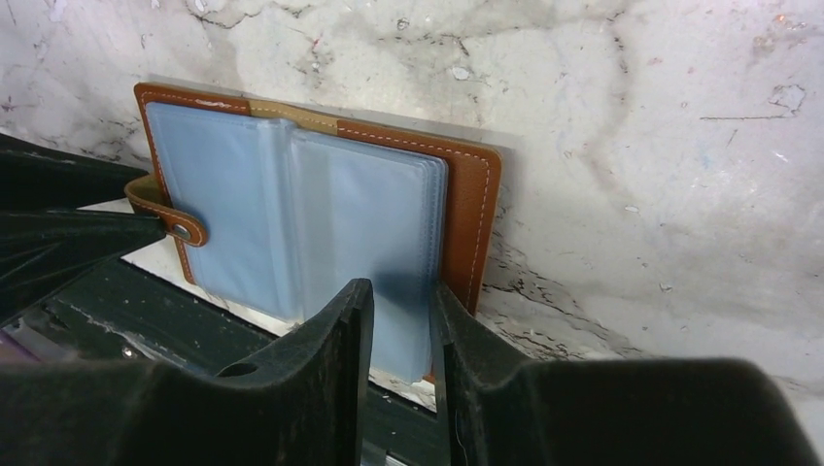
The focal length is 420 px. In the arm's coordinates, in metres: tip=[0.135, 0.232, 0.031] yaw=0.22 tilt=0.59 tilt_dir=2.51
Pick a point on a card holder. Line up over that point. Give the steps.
Card holder: pixel (316, 206)
Where the gripper would land: (406, 281)
Gap right in the image ≈ -0.037 m
Gap up in the image ≈ 0.024 m
Image right, in the arm's axes = (cos(yaw), sin(yaw)) = (cos(0.22), sin(0.22)) = (0.976, 0.218)
Image up, in the arm's axes = (-sin(yaw), cos(yaw)) = (-0.218, 0.976)
Move = gap right × image right + gap up × image up = -0.037 × (0.976, 0.218) + 0.024 × (-0.218, 0.976) = (-0.041, 0.015) m
Target = tip + move = (0.135, 0.232) + (-0.041, 0.015) = (0.094, 0.247) m
Length of the move = √((-0.041)² + 0.015²) = 0.044 m
Already lined up (within 0.02 m)? 0.044 ≥ 0.02, so no
